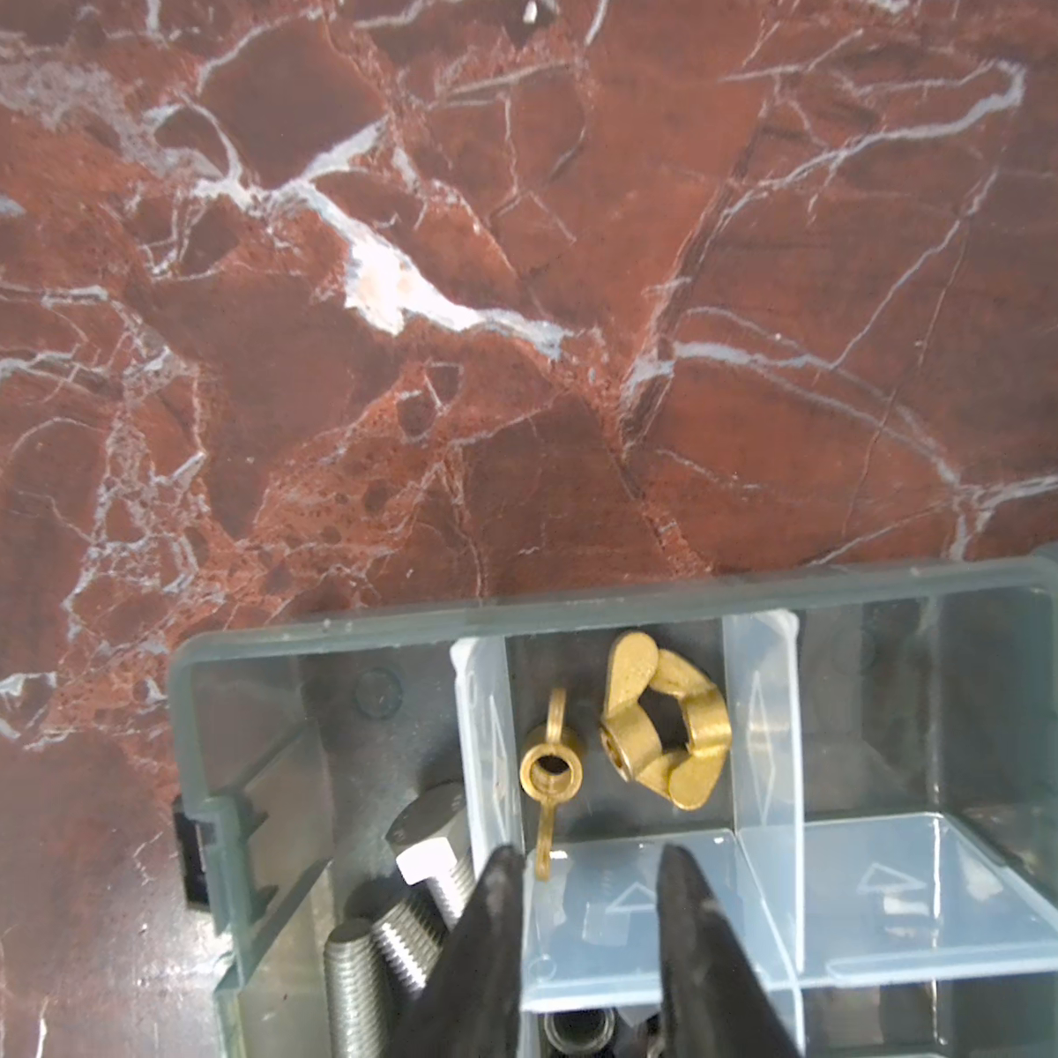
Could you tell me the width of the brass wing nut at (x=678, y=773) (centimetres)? 3.7
